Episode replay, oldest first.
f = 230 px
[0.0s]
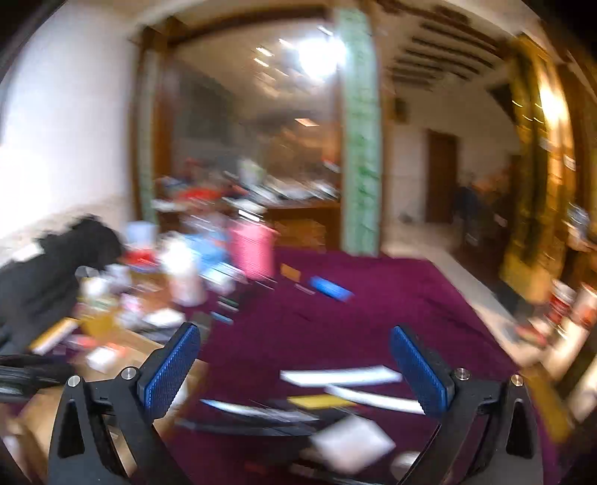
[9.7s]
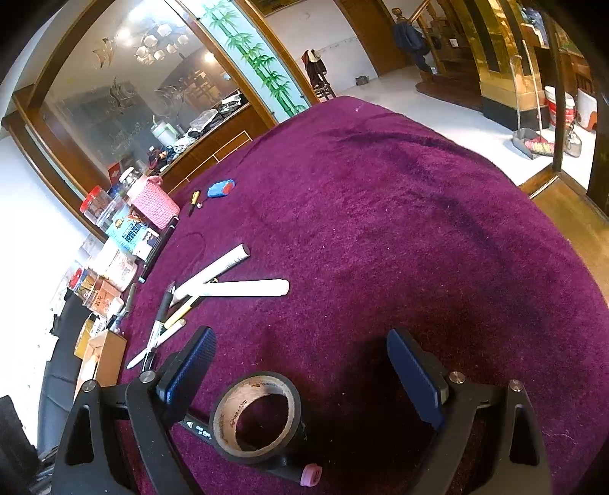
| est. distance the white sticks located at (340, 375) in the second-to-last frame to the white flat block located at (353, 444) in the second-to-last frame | 114 millimetres |
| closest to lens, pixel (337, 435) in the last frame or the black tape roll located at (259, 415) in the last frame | pixel (337, 435) in the last frame |
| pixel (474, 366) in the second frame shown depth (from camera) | 84 millimetres |
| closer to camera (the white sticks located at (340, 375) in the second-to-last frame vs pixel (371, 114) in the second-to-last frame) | the white sticks located at (340, 375) in the second-to-last frame |
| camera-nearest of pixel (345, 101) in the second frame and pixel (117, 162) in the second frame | pixel (345, 101) in the second frame |
